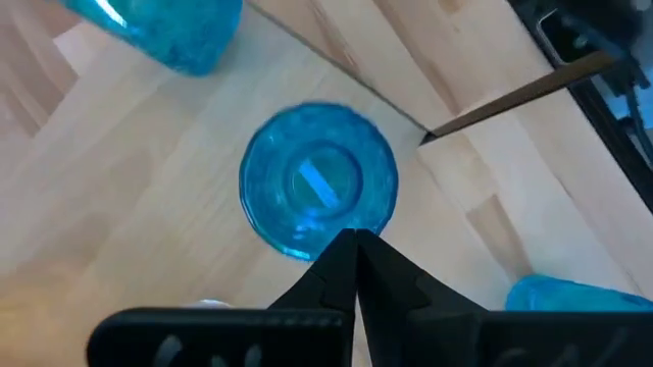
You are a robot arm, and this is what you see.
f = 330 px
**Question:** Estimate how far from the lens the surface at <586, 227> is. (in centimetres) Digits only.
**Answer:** 27.4

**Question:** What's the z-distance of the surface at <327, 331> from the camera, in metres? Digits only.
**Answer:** 0.035

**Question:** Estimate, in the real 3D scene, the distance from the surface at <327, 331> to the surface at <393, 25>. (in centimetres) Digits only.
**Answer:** 27.5

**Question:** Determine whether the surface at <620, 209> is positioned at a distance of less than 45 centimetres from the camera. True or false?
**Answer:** True.

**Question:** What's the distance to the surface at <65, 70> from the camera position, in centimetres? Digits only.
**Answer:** 24.3

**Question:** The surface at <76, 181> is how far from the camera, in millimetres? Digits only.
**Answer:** 200

